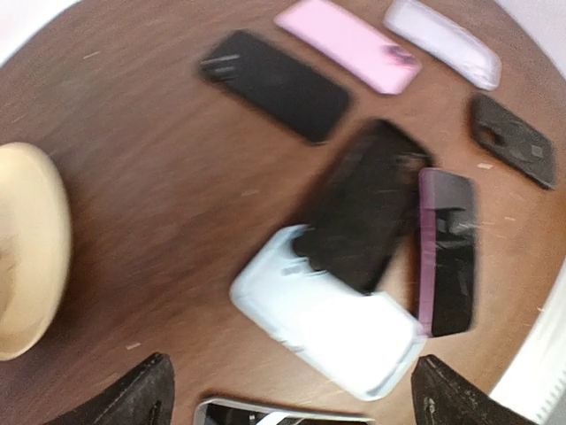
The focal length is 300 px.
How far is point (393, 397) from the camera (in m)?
0.219
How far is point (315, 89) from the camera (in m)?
0.258
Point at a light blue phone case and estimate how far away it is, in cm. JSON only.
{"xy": [327, 323], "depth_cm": 22.3}
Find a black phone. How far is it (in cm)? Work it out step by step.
Location: (367, 208)
Edge pixels: (326, 178), (408, 234)
Size in pixels = sqrt((408 - 326)**2 + (234 - 178)**2) = 99 px
Real size ~ 8.6 cm
Depth = focal length * real size / size in pixels = 300 * 8.6 / 99 = 26.1 cm
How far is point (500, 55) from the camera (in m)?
0.313
